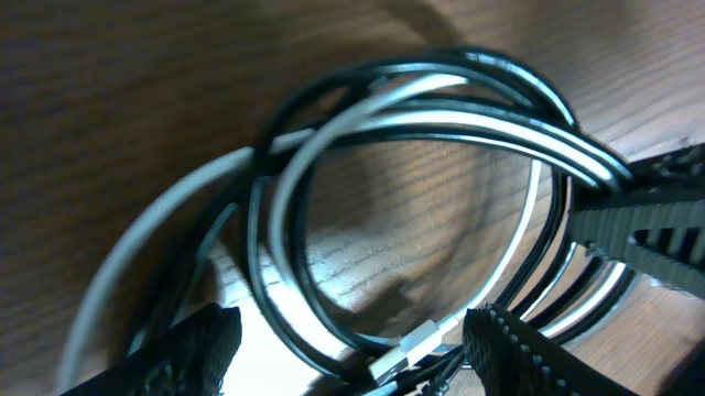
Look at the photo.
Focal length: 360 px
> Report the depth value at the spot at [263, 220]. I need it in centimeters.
10.0 centimeters.
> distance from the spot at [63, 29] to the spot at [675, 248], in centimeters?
15.4 centimeters.
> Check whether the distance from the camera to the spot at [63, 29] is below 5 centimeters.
No.
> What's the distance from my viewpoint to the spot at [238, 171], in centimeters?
9.4 centimeters.
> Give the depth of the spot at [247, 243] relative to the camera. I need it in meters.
0.094 meters.
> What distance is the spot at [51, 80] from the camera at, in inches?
3.0 inches.
